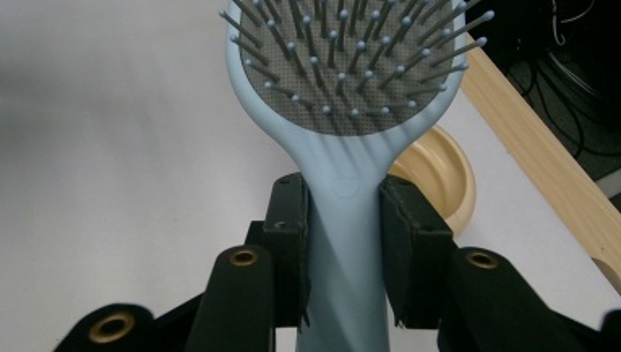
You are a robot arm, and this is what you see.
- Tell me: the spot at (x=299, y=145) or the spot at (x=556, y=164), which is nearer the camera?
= spot at (x=299, y=145)
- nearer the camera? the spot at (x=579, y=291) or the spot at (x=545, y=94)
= spot at (x=579, y=291)
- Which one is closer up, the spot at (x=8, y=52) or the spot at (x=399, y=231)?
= spot at (x=399, y=231)
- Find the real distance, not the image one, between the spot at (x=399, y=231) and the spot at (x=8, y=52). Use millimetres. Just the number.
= 411
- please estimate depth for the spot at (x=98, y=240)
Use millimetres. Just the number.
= 267
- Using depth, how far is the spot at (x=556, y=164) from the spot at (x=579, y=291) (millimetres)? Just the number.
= 151
